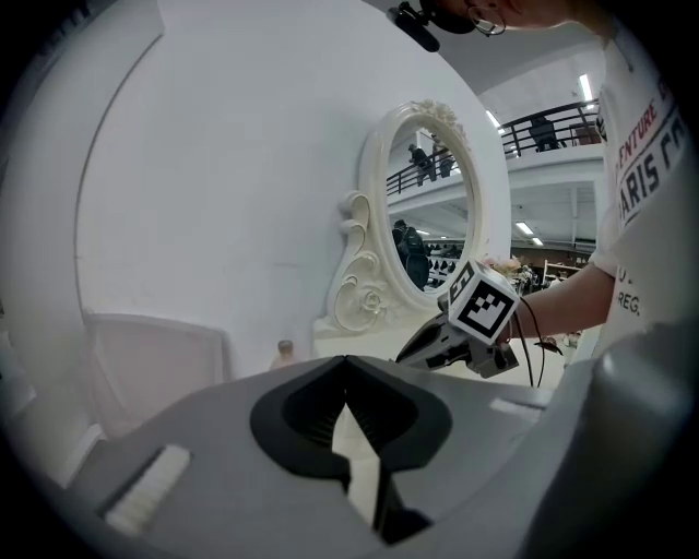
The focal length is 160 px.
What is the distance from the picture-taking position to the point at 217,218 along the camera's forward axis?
27.4 centimetres

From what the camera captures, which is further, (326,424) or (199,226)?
(199,226)

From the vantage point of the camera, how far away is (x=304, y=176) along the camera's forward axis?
32.4cm

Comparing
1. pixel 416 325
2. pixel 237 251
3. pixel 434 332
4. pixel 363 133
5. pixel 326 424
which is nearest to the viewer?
pixel 326 424

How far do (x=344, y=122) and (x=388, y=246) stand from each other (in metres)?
0.338

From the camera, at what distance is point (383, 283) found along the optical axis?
389 mm

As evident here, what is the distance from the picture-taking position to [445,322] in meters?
0.225

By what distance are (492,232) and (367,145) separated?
2.057 ft

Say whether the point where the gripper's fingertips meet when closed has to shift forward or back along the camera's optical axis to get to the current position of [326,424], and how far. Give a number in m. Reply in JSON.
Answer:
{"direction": "back", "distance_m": 0.030}

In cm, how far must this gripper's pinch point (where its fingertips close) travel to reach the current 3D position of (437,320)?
20.0

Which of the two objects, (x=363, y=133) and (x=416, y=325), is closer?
(x=363, y=133)

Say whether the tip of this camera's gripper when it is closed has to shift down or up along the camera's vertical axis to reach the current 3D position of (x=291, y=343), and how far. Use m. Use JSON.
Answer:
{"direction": "down", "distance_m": 0.083}

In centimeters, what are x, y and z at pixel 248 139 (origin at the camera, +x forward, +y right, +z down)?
(26.3, -21.2, -29.7)

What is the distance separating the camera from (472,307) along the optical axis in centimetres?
15.6

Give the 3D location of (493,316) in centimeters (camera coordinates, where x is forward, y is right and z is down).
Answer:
(14.6, 16.3, 4.4)

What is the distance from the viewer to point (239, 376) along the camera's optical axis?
32.5cm

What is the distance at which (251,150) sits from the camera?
27.2cm

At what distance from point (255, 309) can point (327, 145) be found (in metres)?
0.409

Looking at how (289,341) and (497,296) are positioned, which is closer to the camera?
(497,296)

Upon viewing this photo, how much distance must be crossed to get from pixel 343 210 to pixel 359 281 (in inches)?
6.46

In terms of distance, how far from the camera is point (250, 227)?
0.993 feet

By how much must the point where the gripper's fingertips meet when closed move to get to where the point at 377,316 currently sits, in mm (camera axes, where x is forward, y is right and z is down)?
(289, 68, 45)

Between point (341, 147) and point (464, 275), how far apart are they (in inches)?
15.07

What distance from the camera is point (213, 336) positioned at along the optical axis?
27.5 cm

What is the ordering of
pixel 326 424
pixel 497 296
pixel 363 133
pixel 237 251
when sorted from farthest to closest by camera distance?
pixel 363 133
pixel 237 251
pixel 497 296
pixel 326 424

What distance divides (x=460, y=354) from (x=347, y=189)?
38.7 cm

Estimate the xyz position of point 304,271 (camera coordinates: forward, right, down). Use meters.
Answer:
(0.355, -0.093, -0.011)
